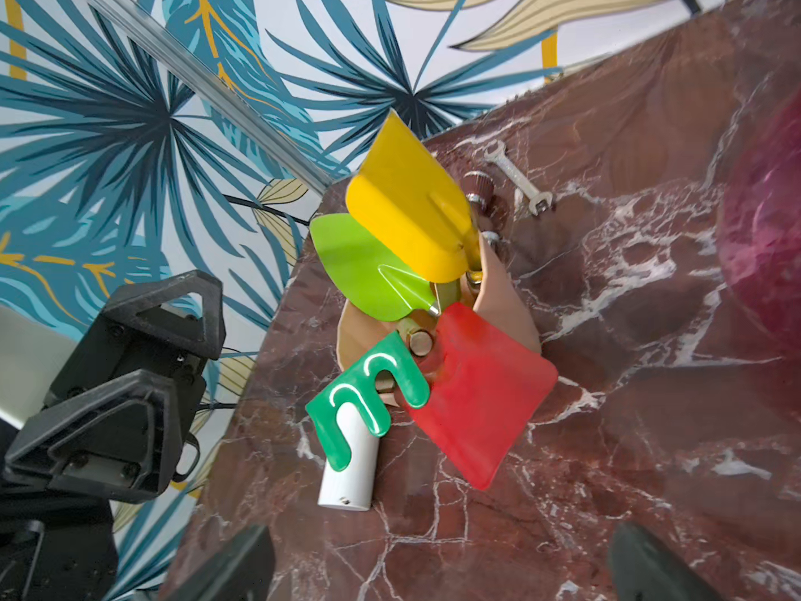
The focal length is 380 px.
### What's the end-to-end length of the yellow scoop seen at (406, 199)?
8.2 cm

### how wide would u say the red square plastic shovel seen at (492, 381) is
6.6 cm

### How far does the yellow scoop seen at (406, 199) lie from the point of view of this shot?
20.1 cm

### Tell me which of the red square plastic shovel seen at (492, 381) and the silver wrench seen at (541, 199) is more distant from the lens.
The silver wrench

